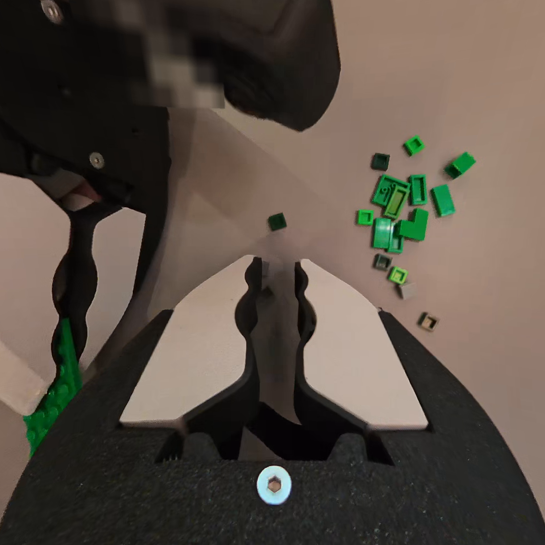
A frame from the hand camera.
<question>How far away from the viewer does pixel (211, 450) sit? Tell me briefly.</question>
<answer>Roughly 5.6 cm.</answer>
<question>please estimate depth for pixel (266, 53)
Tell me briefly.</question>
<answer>Around 7.1 cm.</answer>
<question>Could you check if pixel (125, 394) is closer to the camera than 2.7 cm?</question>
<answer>no</answer>
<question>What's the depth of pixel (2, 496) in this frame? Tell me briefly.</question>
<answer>Depth: 15.6 cm.</answer>
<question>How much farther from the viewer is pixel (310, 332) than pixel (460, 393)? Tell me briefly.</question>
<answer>About 2.1 cm further away.</answer>
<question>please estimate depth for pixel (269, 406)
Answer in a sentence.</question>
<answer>That's 15.4 cm.</answer>
